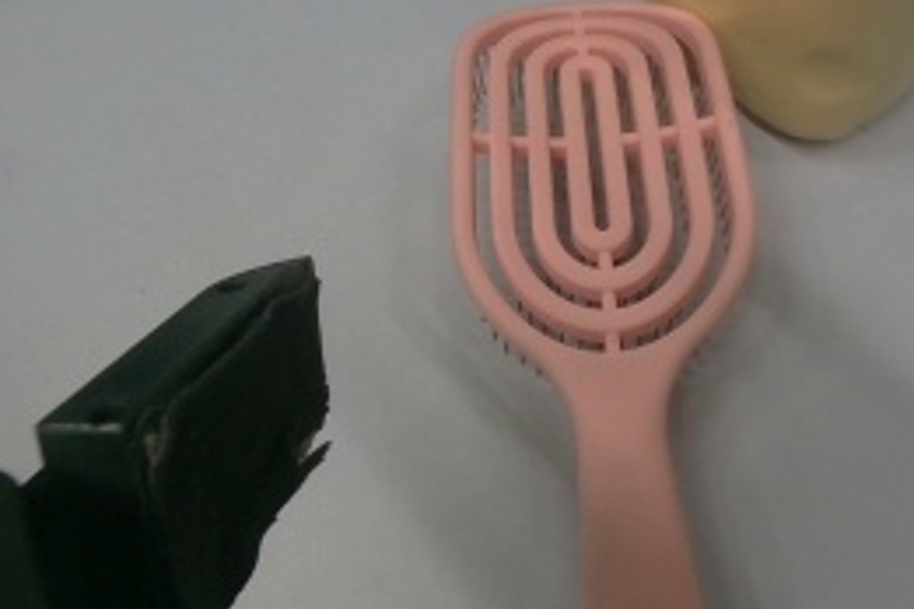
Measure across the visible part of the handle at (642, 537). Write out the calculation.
Physical span ≈ 2.1 cm
Opposite edges: (582, 539), (687, 536)
Span in the image = √((687 − 582)² + (539 − 536)²) = 105 px
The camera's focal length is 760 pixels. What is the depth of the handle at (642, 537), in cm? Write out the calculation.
Depth = focal length × physical span ÷ span in the image = 760 × 2.1 ÷ 105 = 15.2 cm
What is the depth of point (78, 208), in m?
0.23
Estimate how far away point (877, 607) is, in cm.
16.8
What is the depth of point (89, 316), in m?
0.21
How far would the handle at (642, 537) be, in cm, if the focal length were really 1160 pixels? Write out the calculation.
Depth = focal length × physical span ÷ span in the image = 1160 × 2.1 ÷ 105 = 23.2 cm
